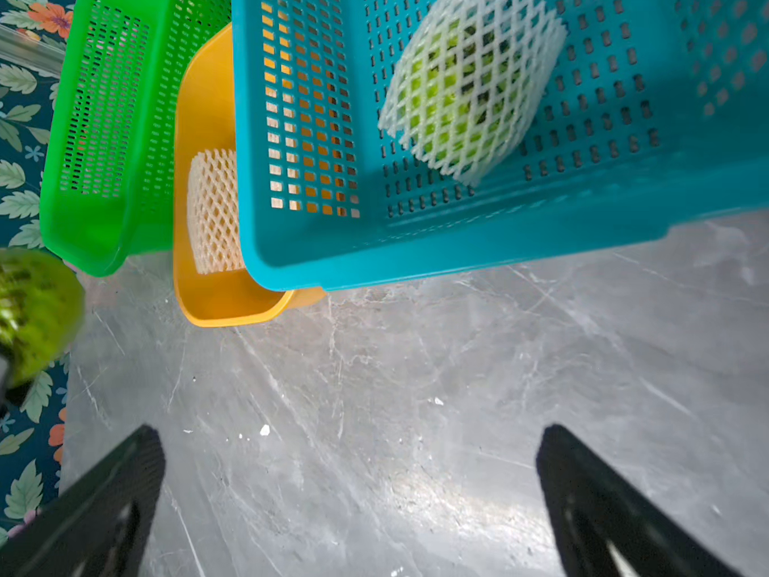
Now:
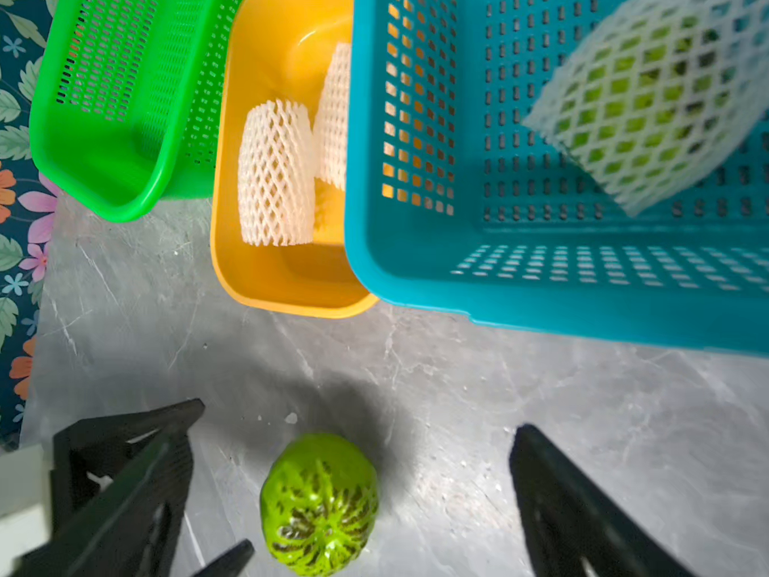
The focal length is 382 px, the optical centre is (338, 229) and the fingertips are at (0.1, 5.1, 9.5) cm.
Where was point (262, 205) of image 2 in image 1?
[211, 238]
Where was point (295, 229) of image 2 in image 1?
[237, 254]
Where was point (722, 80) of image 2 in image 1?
[483, 63]
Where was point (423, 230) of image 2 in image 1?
[318, 231]
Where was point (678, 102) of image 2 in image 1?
[455, 86]
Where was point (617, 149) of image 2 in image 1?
[425, 132]
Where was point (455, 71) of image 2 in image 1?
[348, 98]
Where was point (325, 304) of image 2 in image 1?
[260, 311]
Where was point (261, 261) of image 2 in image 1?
[218, 287]
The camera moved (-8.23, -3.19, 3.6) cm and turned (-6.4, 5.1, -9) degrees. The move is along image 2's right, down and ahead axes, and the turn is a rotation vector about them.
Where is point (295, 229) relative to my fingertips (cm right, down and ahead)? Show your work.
Same point in image 1: (237, 254)
Lens distortion: small
With the camera's turn undone = (237, 254) rotated by (6.4, -5.1, 9) degrees = (200, 192)
Parallax in x = 200 - 295 = -95 px
Pixels from centre = 200 - 338 = -138 px
Depth = (focal length × move right - pixels from centre × move ahead) / parallax = (382 × (-8.23) - (-138) × 3.6) / (-95) = (-3143.86 - (-496.8)) / (-95) = -2647.06 / (-95) = 27.9 cm
Right of the camera = (x - centre x) × depth / focal length = (295 - 338) × 27.9 / 382 = -3.1 cm
Down from the camera = (y - centre y) × depth / focal length = (229 - 229) × 27.9 / 382 = 0.0 cm
Offset = (right, down, depth) - fingertips = (-3.1, 0.0, 27.9) - (0.1, 5.1, 9.5) = (-3.2, -5.1, 18.4) cm
Between the fingers? no
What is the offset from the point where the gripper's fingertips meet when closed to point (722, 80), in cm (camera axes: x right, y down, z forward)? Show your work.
Same point in image 1: (483, 63)
Lens distortion: small
With the camera's turn undone = (483, 63) rotated by (6.4, -5.1, 9) degrees = (480, 39)
Parallax in x = 480 - 722 = -242 px
Pixels from centre = 480 - 338 = 142 px
Depth = (focal length × move right - pixels from centre × move ahead) / parallax = (382 × (-8.23) - 142 × 3.6) / (-242) = (-3143.86 - 511.2) / (-242) = -3655.06 / (-242) = 15.1 cm
Right of the camera ≈ 15.2 cm
Down from the camera ≈ -5.5 cm
Offset = (right, down, depth) - fingertips = (15.2, -5.5, 15.1) - (0.1, 5.1, 9.5) = (15.1, -10.6, 5.6) cm
Between the fingers? no
